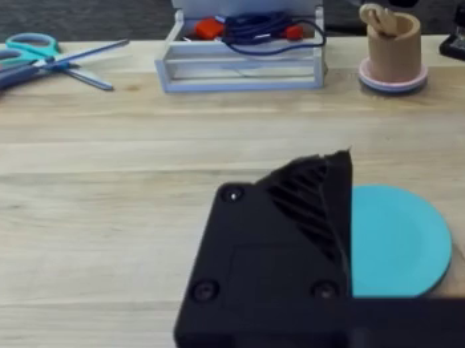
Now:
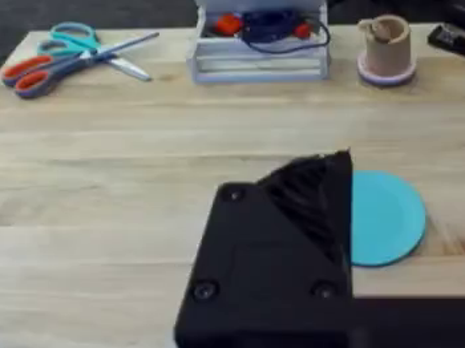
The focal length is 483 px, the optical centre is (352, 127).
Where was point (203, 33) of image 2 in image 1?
[179, 37]
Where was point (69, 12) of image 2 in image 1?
hidden
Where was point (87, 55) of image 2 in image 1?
[41, 63]
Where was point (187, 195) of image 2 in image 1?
[137, 216]
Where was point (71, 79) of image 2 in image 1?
[18, 89]
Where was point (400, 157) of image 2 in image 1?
[413, 171]
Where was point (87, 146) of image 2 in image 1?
[20, 160]
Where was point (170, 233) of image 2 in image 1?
[107, 263]
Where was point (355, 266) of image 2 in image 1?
hidden
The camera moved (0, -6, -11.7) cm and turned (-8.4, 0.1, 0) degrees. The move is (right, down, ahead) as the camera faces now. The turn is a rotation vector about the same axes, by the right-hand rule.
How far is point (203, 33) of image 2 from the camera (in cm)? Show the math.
Same point in image 1: (179, 37)
Lens distortion: small
Corrected for the turn = (179, 37) rotated by (8.4, -0.1, 0) degrees = (171, -39)
Disparity in y = -39 - 33 = -72 px
Pixels from centre = -39 - 127 = -166 px
Depth = (focal length * move down - pixels from centre * move ahead) / disparity = (483 * (-6) - (-166) * (-11.7)) / (-72) = (-2898 - 1942.2) / (-72) = -4840.2 / (-72) = 67.2 cm
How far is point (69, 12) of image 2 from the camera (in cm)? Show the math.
Same point in image 1: hidden, so can't triangulate
Depth by eye ~ 245.5 cm
